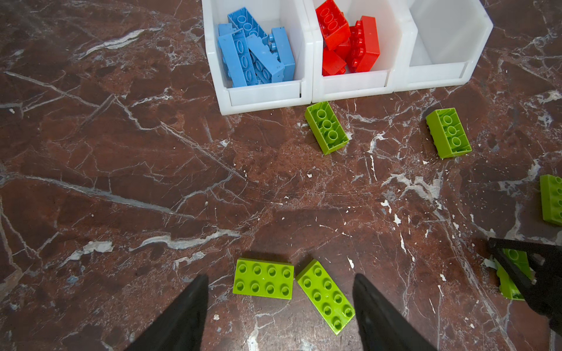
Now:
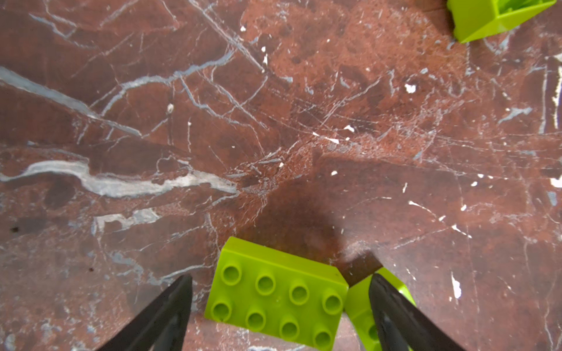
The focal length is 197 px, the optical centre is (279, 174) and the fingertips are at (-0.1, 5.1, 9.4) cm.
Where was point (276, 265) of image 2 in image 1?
[261, 262]
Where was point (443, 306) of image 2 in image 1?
[347, 274]
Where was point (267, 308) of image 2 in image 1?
[259, 281]
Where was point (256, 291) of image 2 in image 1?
[254, 274]
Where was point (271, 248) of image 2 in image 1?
[259, 259]
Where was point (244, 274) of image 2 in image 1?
[248, 268]
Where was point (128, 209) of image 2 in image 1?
[190, 253]
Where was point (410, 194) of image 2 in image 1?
[319, 222]
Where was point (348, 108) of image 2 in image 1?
[284, 189]
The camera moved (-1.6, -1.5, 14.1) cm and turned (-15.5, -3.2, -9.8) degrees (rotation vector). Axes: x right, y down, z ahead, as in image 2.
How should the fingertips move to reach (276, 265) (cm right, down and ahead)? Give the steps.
In image 1: (261, 262)
Lens distortion: small, but non-square pixels can throw off triangulation
Estimated depth ≈ 9.3 cm
Right of the camera ≈ -0.2 cm
Down from the camera ≈ 4.0 cm
Offset = (right, down, depth) - fingertips = (-0.2, 4.0, 9.3) - (-0.1, 5.1, 9.4) = (-0.1, -1.1, -0.1) cm
Is that point where the fingertips would close? maybe
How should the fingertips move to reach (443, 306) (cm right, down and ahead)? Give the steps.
In image 1: (347, 274)
Lens distortion: small
Without the rotation = (347, 274) rotated by (15.5, 3.2, 9.8) degrees = (340, 225)
Parallax in x = 340 - 443 = -103 px
Pixels from centre = 340 - 279 = 61 px
Depth = (focal length · move right - pixels from centre · move ahead) / parallax = (197 · (-1.6) - 61 · 14.1) / (-103) = (-315.2 - 860.1) / (-103) = -1175.3 / (-103) = 11.4 cm
Right of the camera ≈ 9.5 cm
Down from the camera ≈ 7.1 cm
Offset = (right, down, depth) - fingertips = (9.5, 7.1, 11.4) - (-0.1, 5.1, 9.4) = (9.6, 2.0, 2.0) cm
Is that point where the fingertips would close? no
